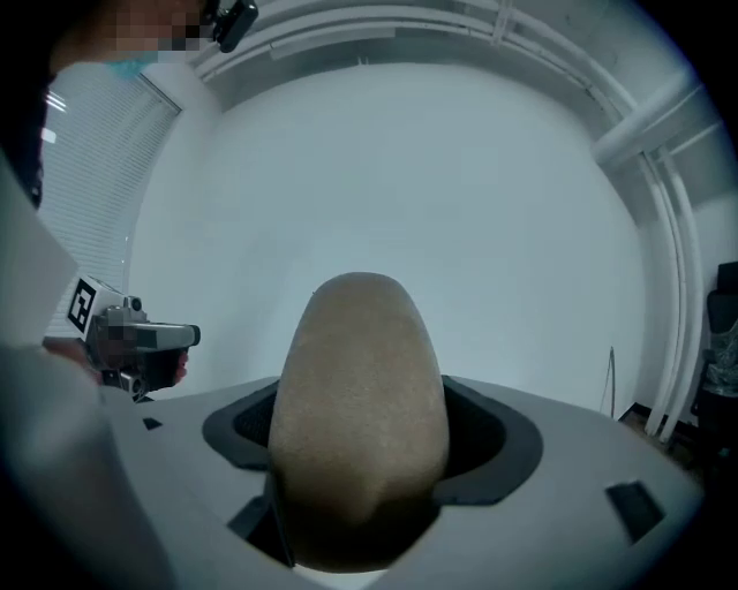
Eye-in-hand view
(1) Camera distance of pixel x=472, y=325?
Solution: Its depth is about 54.2 centimetres.
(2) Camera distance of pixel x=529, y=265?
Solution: Its depth is about 52.6 centimetres.
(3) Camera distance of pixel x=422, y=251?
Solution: Its depth is about 56.5 centimetres.
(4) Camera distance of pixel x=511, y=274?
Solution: Its depth is about 53.3 centimetres.
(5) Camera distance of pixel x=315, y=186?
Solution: Its depth is about 60.7 centimetres.
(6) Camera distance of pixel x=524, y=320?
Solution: Its depth is about 52.3 centimetres.
